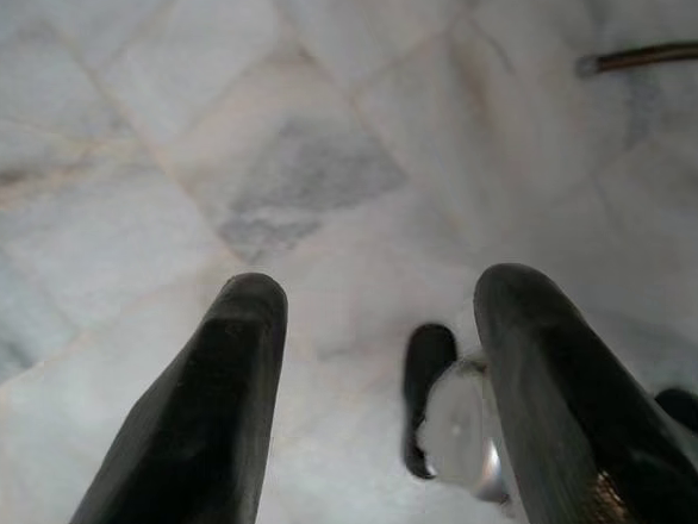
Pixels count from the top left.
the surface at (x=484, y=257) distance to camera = 24.9 inches
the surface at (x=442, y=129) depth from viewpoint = 25.2 inches
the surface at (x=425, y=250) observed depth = 24.9 inches
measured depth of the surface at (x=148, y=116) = 25.5 inches
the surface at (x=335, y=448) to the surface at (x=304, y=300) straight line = 7.6 inches
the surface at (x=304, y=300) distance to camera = 25.0 inches
